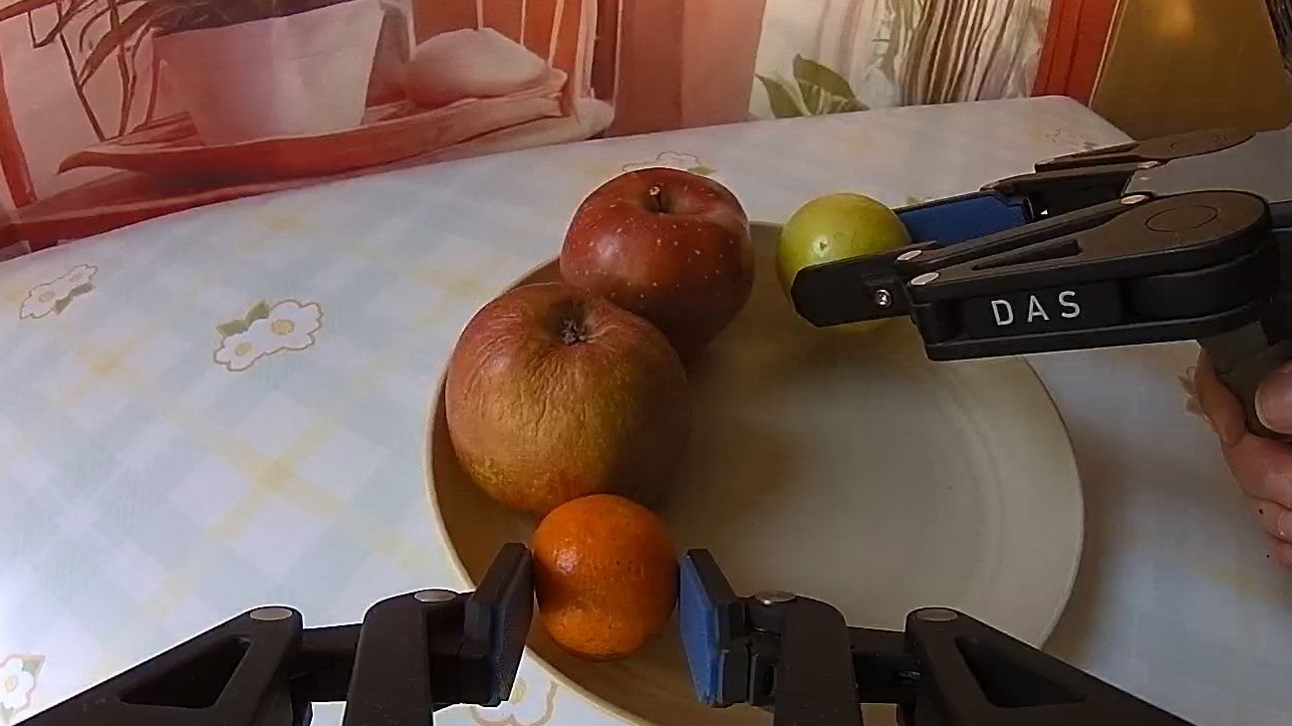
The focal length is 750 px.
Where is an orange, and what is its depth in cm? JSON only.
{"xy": [602, 556], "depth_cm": 14.8}
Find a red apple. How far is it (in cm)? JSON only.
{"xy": [656, 241], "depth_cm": 21.2}
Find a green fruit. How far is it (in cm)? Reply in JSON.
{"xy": [834, 227], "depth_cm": 22.4}
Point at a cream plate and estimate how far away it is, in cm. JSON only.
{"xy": [873, 479], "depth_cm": 21.9}
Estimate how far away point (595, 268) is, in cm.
21.6
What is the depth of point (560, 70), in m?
0.446
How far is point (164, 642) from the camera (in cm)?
17.9
